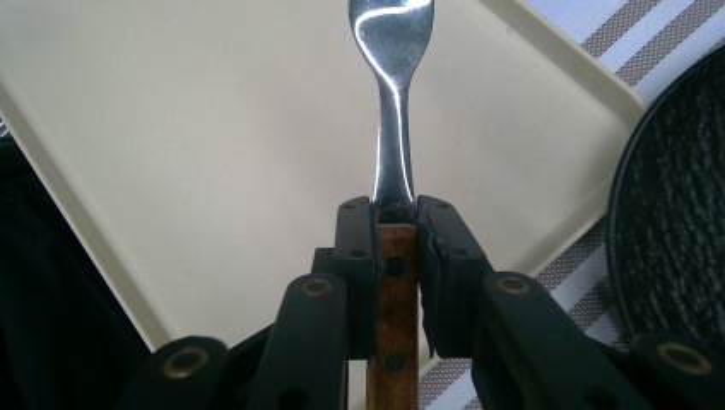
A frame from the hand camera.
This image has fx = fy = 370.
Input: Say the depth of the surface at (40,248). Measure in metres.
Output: Approx. 0.25 metres
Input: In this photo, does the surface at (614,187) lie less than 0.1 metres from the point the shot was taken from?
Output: No
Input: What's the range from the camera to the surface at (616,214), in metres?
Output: Approx. 0.16 metres
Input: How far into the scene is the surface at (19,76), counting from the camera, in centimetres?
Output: Approx. 25 centimetres
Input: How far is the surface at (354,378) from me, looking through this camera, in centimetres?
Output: Approx. 19 centimetres
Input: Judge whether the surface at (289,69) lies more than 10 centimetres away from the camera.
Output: Yes
